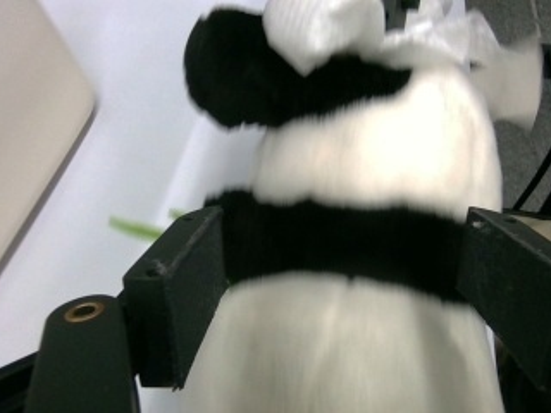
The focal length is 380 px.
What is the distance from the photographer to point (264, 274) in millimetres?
128

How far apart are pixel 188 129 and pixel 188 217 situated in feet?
0.744

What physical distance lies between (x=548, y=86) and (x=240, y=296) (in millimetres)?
1468

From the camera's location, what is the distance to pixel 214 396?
0.120 meters

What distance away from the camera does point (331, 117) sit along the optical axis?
0.133 metres

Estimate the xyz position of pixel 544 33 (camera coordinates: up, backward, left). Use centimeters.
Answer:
(64.5, -129.0, -100.1)

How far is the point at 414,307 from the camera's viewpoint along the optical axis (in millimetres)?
113

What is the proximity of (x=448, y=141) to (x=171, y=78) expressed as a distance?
0.272m

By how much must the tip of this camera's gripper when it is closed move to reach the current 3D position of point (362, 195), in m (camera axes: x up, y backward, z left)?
(0.011, -0.010, -0.009)

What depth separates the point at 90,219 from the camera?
10.89 inches

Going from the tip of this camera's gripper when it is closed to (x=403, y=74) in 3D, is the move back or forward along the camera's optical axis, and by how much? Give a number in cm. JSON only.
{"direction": "forward", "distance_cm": 1.9}

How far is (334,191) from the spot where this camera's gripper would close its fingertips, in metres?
0.018

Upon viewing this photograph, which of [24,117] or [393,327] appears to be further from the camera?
[24,117]

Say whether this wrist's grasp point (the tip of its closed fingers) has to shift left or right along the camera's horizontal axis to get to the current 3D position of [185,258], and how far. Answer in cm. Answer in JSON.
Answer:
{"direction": "left", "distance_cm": 3.8}

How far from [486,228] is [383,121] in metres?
0.058

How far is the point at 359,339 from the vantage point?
0.361 feet

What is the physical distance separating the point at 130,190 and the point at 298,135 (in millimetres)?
188

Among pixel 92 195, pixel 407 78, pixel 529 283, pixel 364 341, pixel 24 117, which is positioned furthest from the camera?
pixel 92 195

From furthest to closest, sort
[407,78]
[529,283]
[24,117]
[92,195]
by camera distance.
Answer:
[92,195]
[24,117]
[407,78]
[529,283]

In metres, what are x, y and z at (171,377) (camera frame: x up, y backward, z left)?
(-0.033, -0.074, 0.020)

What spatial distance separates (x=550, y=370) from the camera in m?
0.066

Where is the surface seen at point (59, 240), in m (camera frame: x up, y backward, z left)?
(-0.023, -0.271, 0.148)

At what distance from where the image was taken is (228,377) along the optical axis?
0.395 ft

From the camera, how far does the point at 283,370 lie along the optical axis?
11.3 centimetres

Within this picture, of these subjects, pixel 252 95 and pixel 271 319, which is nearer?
pixel 271 319

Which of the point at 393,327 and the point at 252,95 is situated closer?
the point at 393,327

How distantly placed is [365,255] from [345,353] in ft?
0.101
